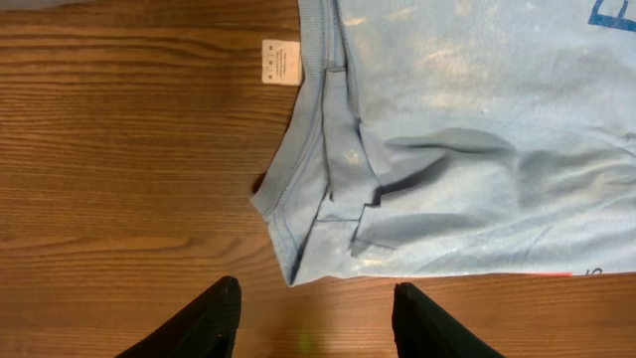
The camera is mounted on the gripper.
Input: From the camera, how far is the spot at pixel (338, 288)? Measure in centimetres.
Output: About 30.4 cm
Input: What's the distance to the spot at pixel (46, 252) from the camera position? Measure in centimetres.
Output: About 27.8 cm
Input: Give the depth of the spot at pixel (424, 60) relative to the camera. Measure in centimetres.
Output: About 20.2 cm
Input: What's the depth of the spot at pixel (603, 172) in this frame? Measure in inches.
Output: About 9.6 in
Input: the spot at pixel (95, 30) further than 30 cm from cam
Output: No
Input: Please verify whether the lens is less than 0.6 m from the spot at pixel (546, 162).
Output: Yes
